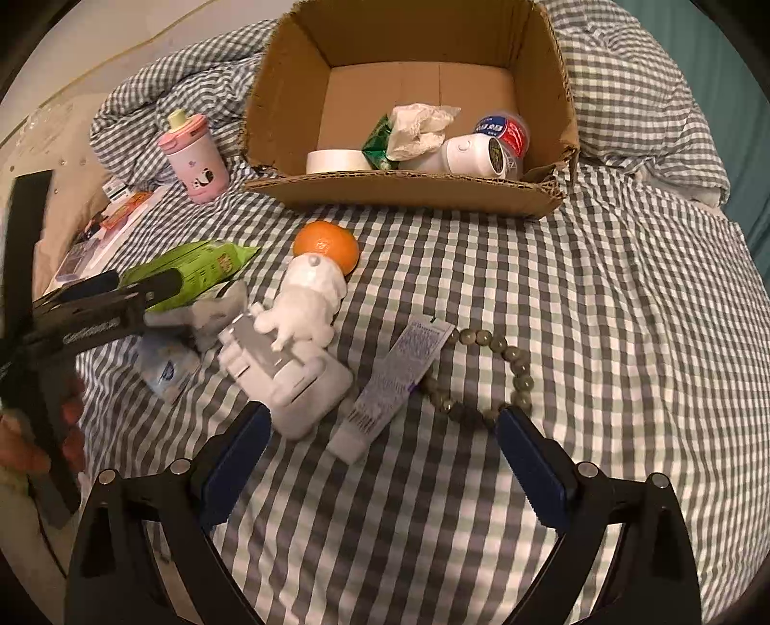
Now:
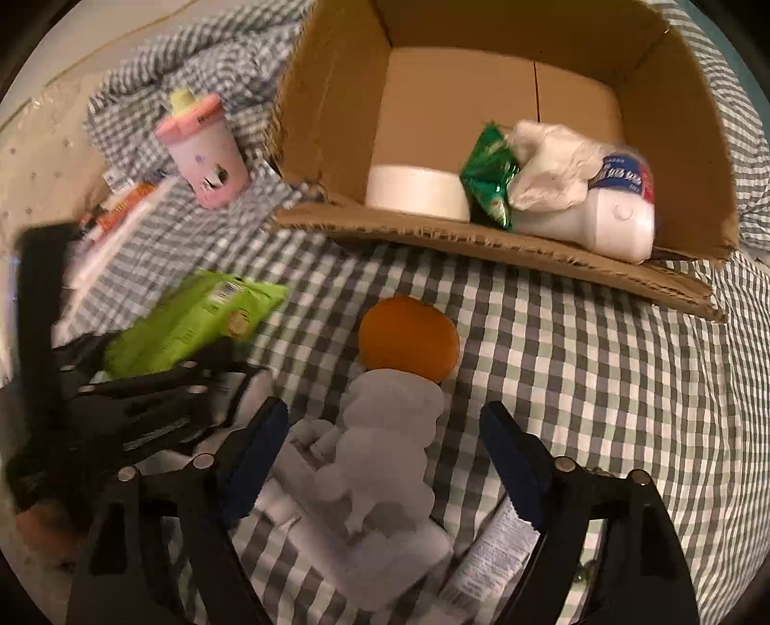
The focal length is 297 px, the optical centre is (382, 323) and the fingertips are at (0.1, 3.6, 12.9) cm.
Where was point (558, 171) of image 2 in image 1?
[407, 129]
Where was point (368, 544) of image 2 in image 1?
[287, 368]
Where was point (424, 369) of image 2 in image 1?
[327, 254]
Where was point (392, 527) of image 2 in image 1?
[306, 357]
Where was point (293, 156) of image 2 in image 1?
[255, 150]
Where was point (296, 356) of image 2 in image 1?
[258, 275]
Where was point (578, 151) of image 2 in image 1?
[419, 113]
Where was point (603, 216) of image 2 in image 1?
[451, 151]
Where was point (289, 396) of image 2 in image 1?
[252, 297]
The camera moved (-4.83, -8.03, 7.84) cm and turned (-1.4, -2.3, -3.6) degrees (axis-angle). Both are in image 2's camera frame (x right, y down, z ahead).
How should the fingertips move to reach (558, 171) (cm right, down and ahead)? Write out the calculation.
Match in image 1: (407, 129)
Lens distortion: too large to triangulate
Depth ≈ 11.8 cm
Right of the camera ≈ 9.0 cm
Down from the camera ≈ -7.8 cm
Offset = (right, down, depth) - fingertips = (9.0, -7.8, 11.8) - (0.1, 3.6, 12.9) = (8.9, -11.4, -1.1) cm
If I closed now, would that point be between the fingertips? no
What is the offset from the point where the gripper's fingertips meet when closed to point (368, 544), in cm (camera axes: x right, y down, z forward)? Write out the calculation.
Match in image 1: (287, 368)
Lens distortion: too large to triangulate
Depth ≈ 11.6 cm
Right of the camera ≈ -0.7 cm
Down from the camera ≈ 10.9 cm
Offset = (right, down, depth) - fingertips = (-0.7, 10.9, 11.6) - (0.1, 3.6, 12.9) = (-0.8, 7.3, -1.3) cm
If I closed now, would that point be between the fingertips? no
